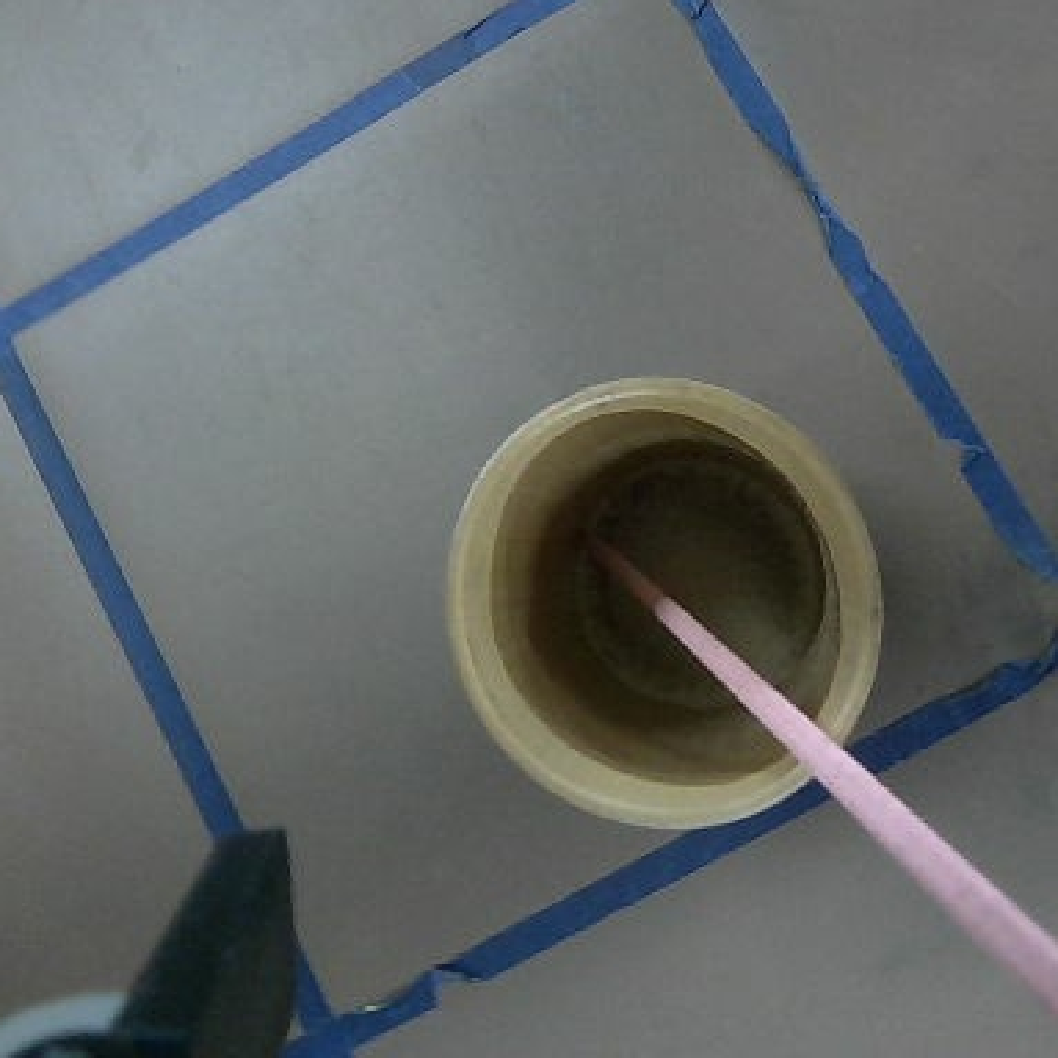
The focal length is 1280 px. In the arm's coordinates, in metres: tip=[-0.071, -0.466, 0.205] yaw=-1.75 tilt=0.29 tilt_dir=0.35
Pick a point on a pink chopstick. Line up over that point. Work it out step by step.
Pink chopstick: at (976, 904)
Spot straight below the gripper: (710, 773)
Offset right in the picture ≈ 0.040 m
Offset up in the picture ≈ -0.010 m
Picture right, in the arm's axes = (cos(yaw), sin(yaw)) = (cos(-1.75), sin(-1.75)) = (-0.178, -0.984)
Picture up, in the arm's axes = (-sin(yaw), cos(yaw)) = (0.984, -0.178)
Move = offset right × picture right + offset up × picture up = 0.040 × (-0.178, -0.984) + (-0.010) × (0.984, -0.178) = (-0.017, -0.038) m
Goal = tip + move = (-0.071, -0.466) + (-0.017, -0.038) = (-0.088, -0.504) m
Distance to move = √((-0.017)² + (-0.038)²) = 0.042 m
Lined up before moving (within 0.02 m)? 0.042 ≥ 0.02, so no
